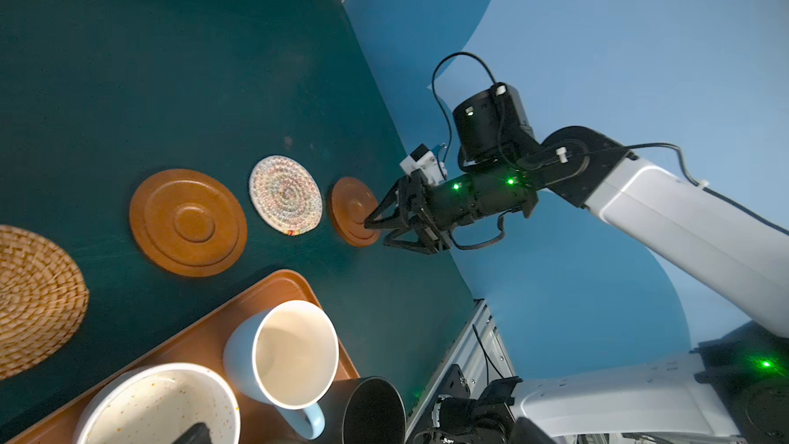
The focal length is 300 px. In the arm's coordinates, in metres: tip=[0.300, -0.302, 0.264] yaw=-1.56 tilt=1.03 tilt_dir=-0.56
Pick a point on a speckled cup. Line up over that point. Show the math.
Speckled cup: pixel (158, 399)
Spot straight below the gripper: (174, 397)
Error right in the image: about -0.012 m
Error up in the image: about -0.001 m
Image right, in the arm's axes = (cos(yaw), sin(yaw)) = (cos(-1.56), sin(-1.56)) = (0.011, -1.000)
Image up, in the arm's axes = (-sin(yaw), cos(yaw)) = (1.000, 0.011)
Move = error right * image right + error up * image up = -0.012 * (0.011, -1.000) + (-0.001) * (1.000, 0.011) = (-0.001, 0.012) m
Target = tip + move = (0.300, -0.302) + (-0.001, 0.012) = (0.299, -0.290) m
Length of the move = sqrt((-0.001)^2 + 0.012^2) = 0.012 m
Lined up before the move (within 0.02 m)? 0.012 < 0.02, so yes
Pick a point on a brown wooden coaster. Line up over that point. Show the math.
Brown wooden coaster: pixel (188, 218)
Spot straight below the gripper: (174, 397)
Error right in the image: about -0.016 m (as if seen from straight overhead; perspective puts the point's pixel right of the landing spot)
Error up in the image: about 0.158 m
Image right, in the arm's axes = (cos(yaw), sin(yaw)) = (cos(-1.56), sin(-1.56)) = (0.011, -1.000)
Image up, in the arm's axes = (-sin(yaw), cos(yaw)) = (1.000, 0.011)
Move = error right * image right + error up * image up = -0.016 * (0.011, -1.000) + 0.158 * (1.000, 0.011) = (0.158, 0.018) m
Target = tip + move = (0.300, -0.302) + (0.158, 0.018) = (0.458, -0.284) m
Length of the move = sqrt(0.158^2 + 0.018^2) = 0.159 m
Lined up before the move (within 0.02 m)? 0.159 >= 0.02, so no
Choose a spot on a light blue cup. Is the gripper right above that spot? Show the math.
Light blue cup: pixel (282, 352)
Spot straight below the gripper: (174, 397)
Error right in the image: about 0.091 m
Error up in the image: about 0.037 m
Image right, in the arm's axes = (cos(yaw), sin(yaw)) = (cos(-1.56), sin(-1.56)) = (0.011, -1.000)
Image up, in the arm's axes = (-sin(yaw), cos(yaw)) = (1.000, 0.011)
Move = error right * image right + error up * image up = 0.091 * (0.011, -1.000) + 0.037 * (1.000, 0.011) = (0.038, -0.091) m
Target = tip + move = (0.300, -0.302) + (0.038, -0.091) = (0.338, -0.393) m
Length of the move = sqrt(0.038^2 + (-0.091)^2) = 0.099 m
Lined up (within 0.02 m)? 0.099 >= 0.02, so no
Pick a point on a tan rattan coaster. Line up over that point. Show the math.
Tan rattan coaster: pixel (13, 288)
Spot straight below the gripper: (174, 397)
Error right in the image: about -0.116 m
Error up in the image: about 0.074 m
Image right, in the arm's axes = (cos(yaw), sin(yaw)) = (cos(-1.56), sin(-1.56)) = (0.011, -1.000)
Image up, in the arm's axes = (-sin(yaw), cos(yaw)) = (1.000, 0.011)
Move = error right * image right + error up * image up = -0.116 * (0.011, -1.000) + 0.074 * (1.000, 0.011) = (0.073, 0.117) m
Target = tip + move = (0.300, -0.302) + (0.073, 0.117) = (0.373, -0.185) m
Length of the move = sqrt(0.073^2 + 0.117^2) = 0.138 m
Lined up before the move (within 0.02 m)? 0.138 >= 0.02, so no
